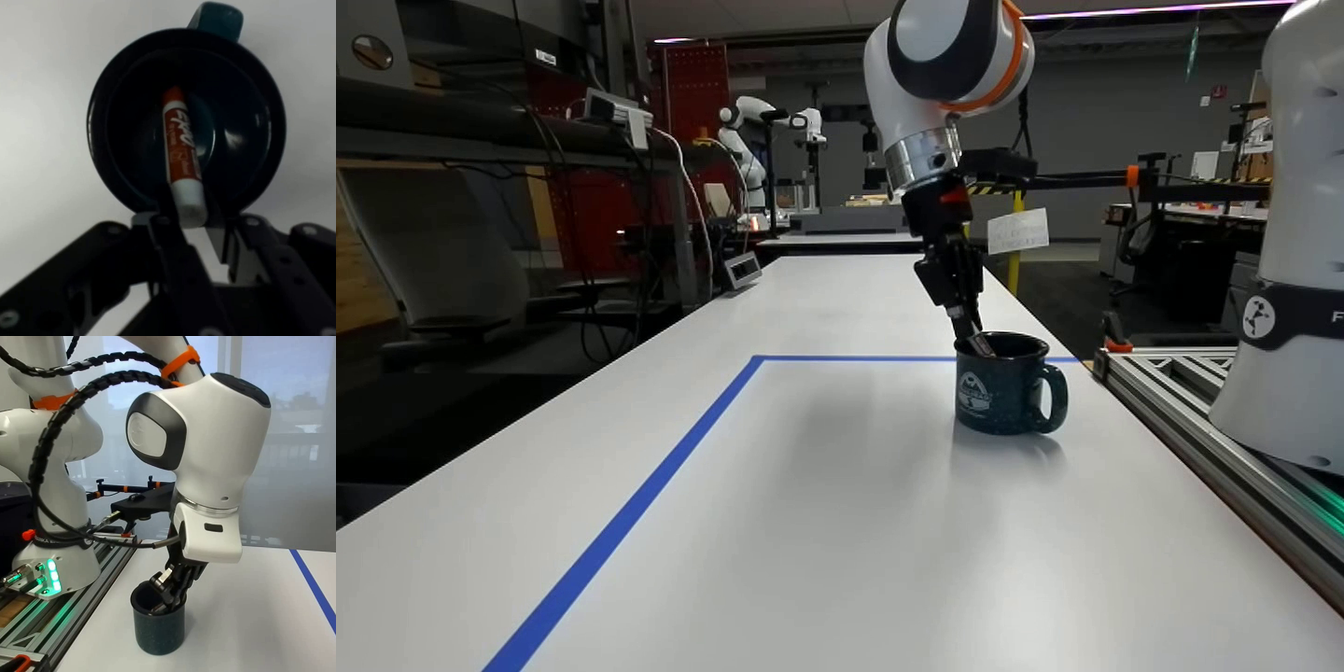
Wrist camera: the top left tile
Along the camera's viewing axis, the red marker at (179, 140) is 16.9 cm out.
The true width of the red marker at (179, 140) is 1.5 cm.
